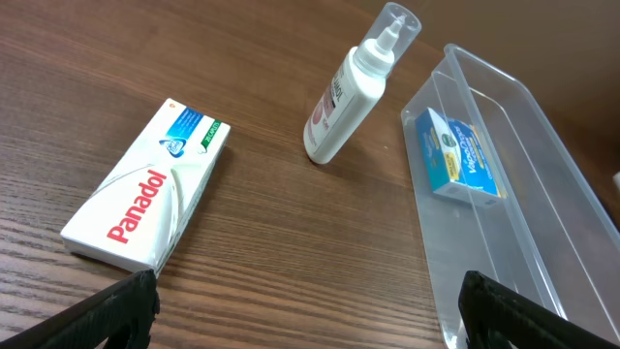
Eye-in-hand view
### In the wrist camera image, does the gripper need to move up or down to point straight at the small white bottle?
Up

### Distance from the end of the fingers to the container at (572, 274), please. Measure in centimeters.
Approx. 30.3 cm

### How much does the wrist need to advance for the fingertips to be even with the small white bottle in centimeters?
Approx. 16.6 cm

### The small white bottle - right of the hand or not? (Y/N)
Y

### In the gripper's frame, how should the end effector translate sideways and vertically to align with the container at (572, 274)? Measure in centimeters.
23.4 cm to the right, then 13.1 cm down

